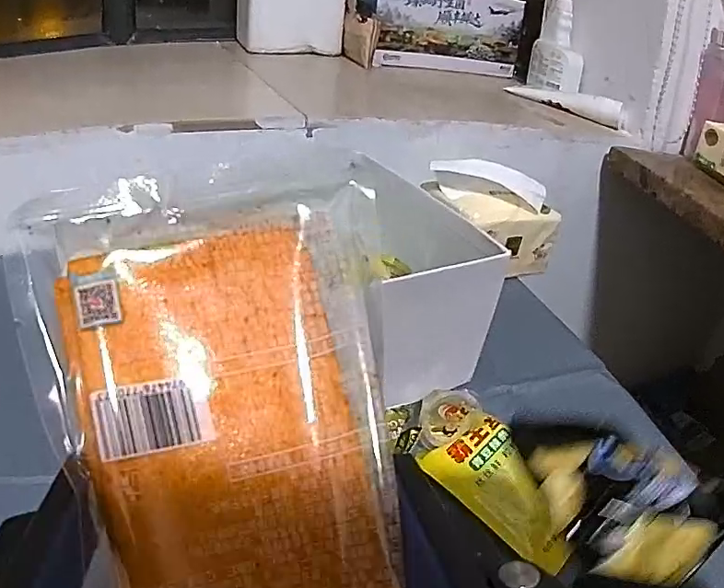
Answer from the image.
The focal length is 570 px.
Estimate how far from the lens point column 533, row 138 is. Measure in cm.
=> 69.1 centimetres
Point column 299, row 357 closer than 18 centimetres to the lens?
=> yes
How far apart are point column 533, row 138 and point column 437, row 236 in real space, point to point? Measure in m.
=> 0.333 metres
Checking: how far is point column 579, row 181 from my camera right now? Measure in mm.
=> 764 millimetres
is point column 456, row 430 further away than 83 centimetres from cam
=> no
